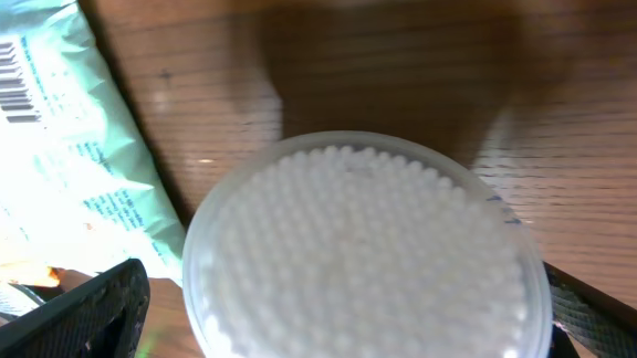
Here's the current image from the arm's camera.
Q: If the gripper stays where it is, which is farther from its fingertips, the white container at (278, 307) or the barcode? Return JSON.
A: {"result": "barcode"}
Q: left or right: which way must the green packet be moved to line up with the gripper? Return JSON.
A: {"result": "right"}
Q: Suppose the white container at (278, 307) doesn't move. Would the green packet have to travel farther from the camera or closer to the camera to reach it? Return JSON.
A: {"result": "closer"}
